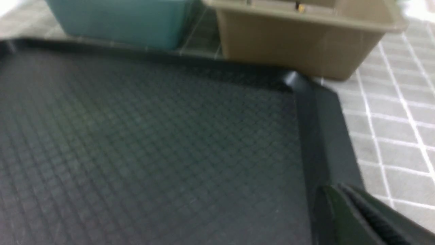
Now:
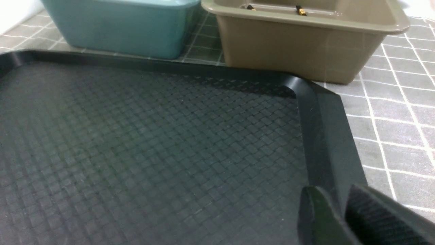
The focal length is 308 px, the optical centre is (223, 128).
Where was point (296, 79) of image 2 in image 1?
[294, 75]
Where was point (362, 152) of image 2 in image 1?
[357, 147]
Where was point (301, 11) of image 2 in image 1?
[300, 6]
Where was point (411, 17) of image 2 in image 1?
[409, 17]
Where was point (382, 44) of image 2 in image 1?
[380, 42]
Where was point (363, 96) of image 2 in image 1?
[360, 92]
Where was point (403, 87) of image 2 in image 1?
[399, 85]
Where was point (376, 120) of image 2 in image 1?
[372, 117]
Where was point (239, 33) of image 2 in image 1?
[238, 25]
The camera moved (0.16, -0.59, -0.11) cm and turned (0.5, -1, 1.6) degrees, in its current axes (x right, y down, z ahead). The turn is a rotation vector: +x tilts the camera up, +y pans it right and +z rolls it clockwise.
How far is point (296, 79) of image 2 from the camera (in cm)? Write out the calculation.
In image 1: (294, 75)
Lens distortion: small
Without the rotation = (294, 75) rotated by (-0.5, 1, -1.6) degrees = (298, 76)
Shift in y = 76 - 79 = -3 px, too small to triangulate
Depth ≈ 38.7 cm
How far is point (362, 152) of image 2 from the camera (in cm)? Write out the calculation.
In image 1: (357, 147)
Lens distortion: small
Without the rotation = (357, 147) rotated by (-0.5, 1, -1.6) degrees = (364, 146)
Shift in y = 146 - 152 = -6 px, too small to triangulate
Depth ≈ 31.1 cm
